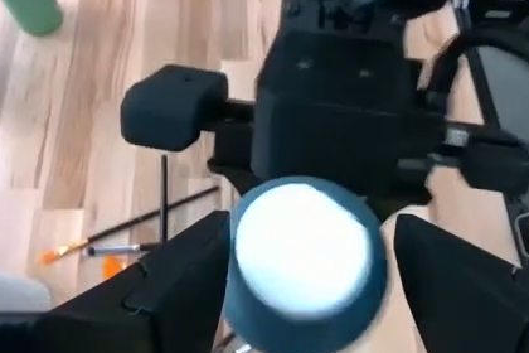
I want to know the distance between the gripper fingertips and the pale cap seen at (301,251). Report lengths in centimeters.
2.8

